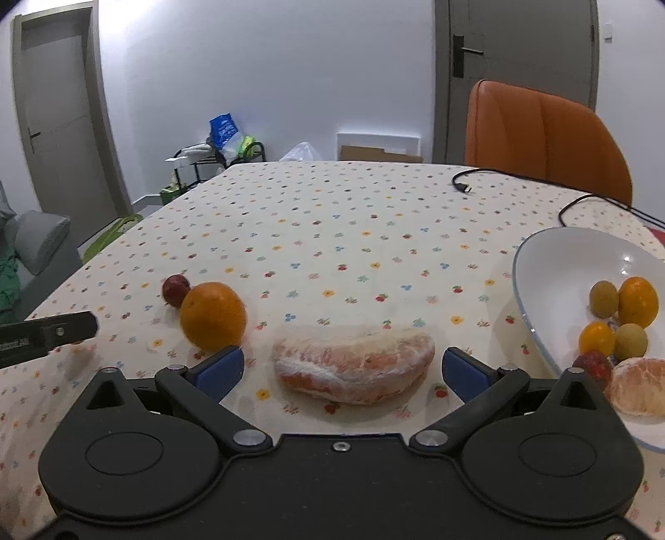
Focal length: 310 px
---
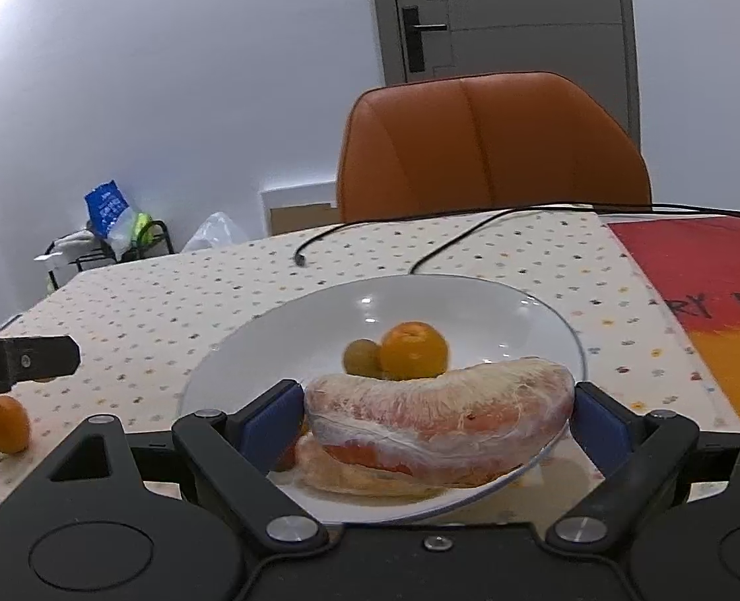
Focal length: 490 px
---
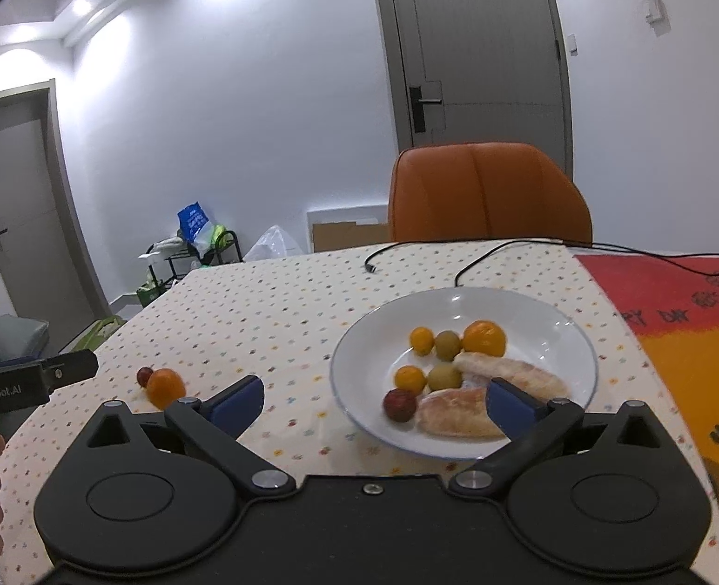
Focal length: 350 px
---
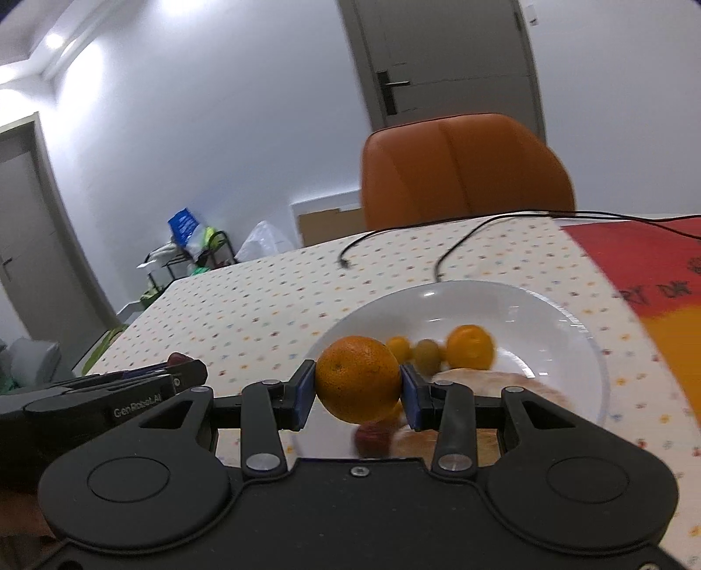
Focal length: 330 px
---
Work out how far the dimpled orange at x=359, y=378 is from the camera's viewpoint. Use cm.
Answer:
12
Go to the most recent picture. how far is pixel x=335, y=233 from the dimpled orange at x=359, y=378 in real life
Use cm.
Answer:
163
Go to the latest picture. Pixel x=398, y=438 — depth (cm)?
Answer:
18
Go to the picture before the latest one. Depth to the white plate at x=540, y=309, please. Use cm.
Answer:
29
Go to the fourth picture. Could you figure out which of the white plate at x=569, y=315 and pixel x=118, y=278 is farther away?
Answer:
pixel x=118, y=278
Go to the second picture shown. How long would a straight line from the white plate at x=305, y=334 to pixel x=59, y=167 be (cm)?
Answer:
223
